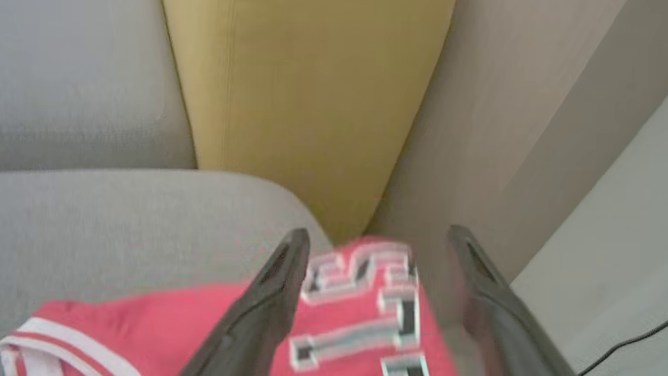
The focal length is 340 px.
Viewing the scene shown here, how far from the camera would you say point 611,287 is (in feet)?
1.644

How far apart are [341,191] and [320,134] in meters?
0.119

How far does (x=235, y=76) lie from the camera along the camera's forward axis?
0.413 meters

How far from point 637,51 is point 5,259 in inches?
23.16

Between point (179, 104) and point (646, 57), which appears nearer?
point (646, 57)

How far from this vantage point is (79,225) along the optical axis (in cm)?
28.0

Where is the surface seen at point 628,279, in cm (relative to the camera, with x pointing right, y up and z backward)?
(46.6, -14.4, -48.0)

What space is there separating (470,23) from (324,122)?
0.236 meters

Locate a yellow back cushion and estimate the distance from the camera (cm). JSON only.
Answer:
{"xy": [304, 72], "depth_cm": 42.4}

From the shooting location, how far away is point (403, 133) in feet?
1.765

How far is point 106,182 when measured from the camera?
0.336 metres

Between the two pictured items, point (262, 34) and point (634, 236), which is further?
point (634, 236)

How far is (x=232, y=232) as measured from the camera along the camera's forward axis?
0.323 metres

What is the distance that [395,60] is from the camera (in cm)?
45.4

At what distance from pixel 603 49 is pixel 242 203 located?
39.9 centimetres

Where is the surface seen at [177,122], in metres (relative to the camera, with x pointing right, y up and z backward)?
(-0.221, 0.092, -0.524)

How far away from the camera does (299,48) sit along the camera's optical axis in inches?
15.92

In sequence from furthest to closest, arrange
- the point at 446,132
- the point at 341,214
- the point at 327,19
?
the point at 341,214 → the point at 446,132 → the point at 327,19
